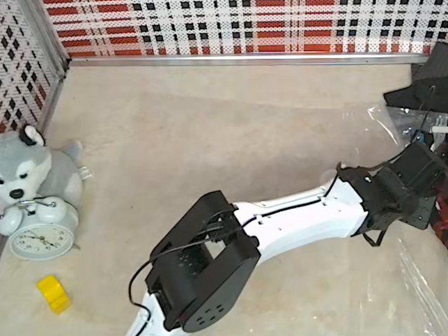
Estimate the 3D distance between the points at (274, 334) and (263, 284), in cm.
8.4
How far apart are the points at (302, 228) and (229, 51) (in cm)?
77.0
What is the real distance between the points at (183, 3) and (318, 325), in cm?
74.3
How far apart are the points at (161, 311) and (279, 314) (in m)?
0.352
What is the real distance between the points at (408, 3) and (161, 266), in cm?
87.4
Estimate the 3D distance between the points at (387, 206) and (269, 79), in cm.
61.1
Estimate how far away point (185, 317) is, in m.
0.520
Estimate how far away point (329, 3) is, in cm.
118.4
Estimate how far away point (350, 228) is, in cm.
63.2
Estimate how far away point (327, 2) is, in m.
1.182
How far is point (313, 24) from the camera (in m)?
1.238
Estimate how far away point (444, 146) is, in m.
0.842
